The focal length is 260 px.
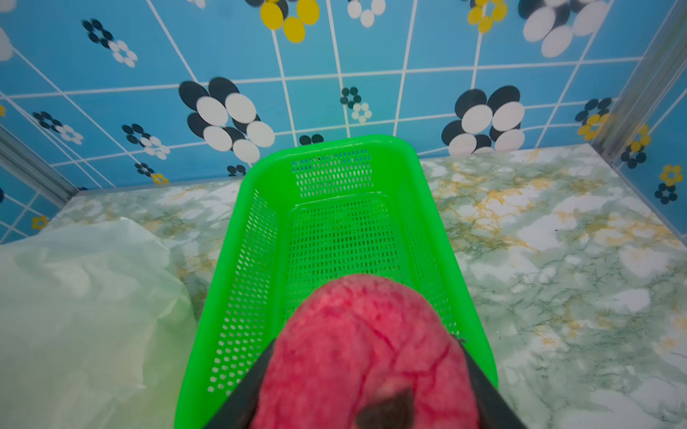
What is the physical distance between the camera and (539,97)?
0.421 m

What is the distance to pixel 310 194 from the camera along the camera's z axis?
18.14 inches

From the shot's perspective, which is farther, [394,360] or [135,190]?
[135,190]

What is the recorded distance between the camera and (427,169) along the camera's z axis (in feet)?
1.559

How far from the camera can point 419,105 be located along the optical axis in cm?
45.3

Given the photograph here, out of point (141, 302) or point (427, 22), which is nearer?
point (141, 302)

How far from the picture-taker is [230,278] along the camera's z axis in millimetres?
302

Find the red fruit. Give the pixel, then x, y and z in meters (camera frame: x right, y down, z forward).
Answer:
[361, 331], at (0.005, 0.029, 0.069)

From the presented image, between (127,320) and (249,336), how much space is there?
116 millimetres

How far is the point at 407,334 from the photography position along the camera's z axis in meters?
0.069

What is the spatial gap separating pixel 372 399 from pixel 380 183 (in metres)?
0.394

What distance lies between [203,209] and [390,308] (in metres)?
0.530

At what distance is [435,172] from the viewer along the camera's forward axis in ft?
1.535

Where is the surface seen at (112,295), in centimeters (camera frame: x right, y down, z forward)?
(-22.3, 7.3, 26.5)

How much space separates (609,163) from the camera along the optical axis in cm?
45.0

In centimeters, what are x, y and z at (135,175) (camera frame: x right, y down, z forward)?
(-48.3, -8.6, 62.1)

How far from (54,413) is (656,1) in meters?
0.774

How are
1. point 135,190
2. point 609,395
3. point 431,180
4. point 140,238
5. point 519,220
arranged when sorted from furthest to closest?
point 135,190 > point 431,180 > point 519,220 > point 140,238 > point 609,395
